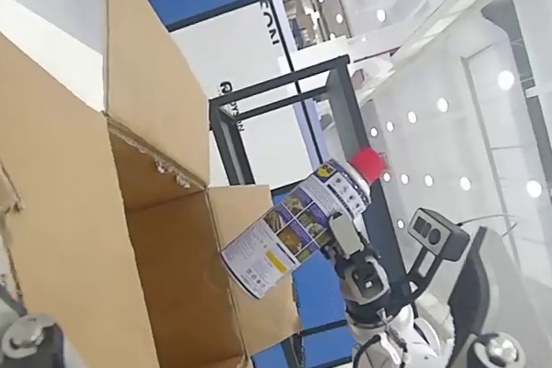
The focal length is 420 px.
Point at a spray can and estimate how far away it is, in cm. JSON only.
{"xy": [291, 231], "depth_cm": 41.8}
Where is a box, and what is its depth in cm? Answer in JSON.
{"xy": [181, 318], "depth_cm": 54.9}
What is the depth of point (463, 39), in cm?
541.7
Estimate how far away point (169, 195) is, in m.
0.52
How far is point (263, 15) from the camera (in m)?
3.05
